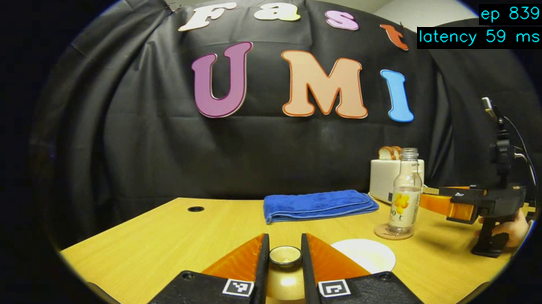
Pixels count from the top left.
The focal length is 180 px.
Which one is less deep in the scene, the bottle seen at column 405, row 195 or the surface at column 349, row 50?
the bottle seen at column 405, row 195

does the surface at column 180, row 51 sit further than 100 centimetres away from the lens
no

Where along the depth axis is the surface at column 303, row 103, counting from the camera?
63.3 centimetres

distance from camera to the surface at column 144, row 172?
55.6 centimetres

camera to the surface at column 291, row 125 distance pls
64.2 centimetres

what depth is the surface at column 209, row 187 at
64.9 centimetres

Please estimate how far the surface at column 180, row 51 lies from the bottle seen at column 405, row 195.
97.0 centimetres

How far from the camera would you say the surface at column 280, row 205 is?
50.3 centimetres

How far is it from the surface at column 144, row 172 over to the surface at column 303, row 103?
68.9 centimetres

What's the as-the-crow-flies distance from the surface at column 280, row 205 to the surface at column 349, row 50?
82.5 centimetres

